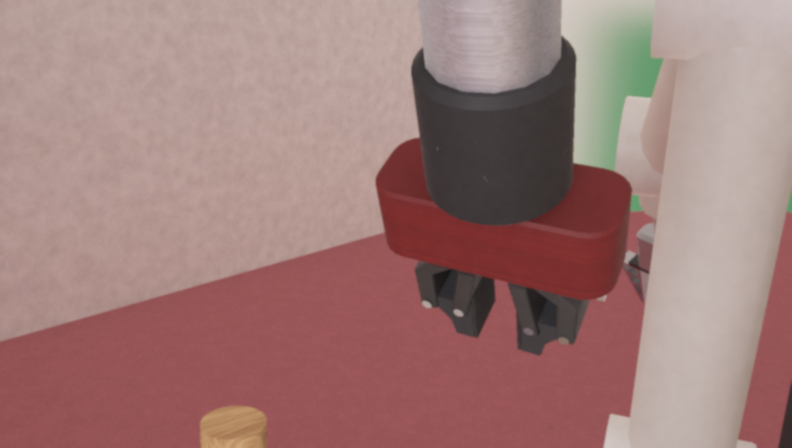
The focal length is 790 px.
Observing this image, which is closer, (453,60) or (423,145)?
(453,60)

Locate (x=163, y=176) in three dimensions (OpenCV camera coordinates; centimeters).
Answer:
(-106.8, -21.7, 364.9)

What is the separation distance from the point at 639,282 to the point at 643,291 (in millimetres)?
14

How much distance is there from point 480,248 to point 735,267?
0.288 meters

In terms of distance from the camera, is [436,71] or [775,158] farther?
[775,158]

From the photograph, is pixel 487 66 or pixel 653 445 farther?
pixel 653 445

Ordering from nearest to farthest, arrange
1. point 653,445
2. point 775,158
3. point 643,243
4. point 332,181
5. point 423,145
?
point 423,145 < point 775,158 < point 653,445 < point 643,243 < point 332,181

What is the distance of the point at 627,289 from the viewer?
162.58 inches

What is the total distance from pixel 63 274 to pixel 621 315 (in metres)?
2.539

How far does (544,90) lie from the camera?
0.815 feet

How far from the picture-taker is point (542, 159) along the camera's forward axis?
26.4 centimetres

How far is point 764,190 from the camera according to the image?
0.497 m

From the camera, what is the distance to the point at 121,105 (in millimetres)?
3413

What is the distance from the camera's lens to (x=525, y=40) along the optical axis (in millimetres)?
237

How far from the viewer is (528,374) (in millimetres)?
3138

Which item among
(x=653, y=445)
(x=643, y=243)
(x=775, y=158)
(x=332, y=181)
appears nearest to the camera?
(x=775, y=158)

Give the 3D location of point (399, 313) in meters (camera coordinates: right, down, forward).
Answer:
(0.015, 0.416, 3.695)

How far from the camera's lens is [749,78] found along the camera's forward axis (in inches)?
18.39

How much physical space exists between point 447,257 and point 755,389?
317.0cm

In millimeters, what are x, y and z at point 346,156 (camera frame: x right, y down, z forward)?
(-286, -388, 4541)

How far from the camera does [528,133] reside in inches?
10.02

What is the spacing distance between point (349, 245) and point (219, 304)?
3.755 ft

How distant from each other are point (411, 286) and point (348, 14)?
1523mm
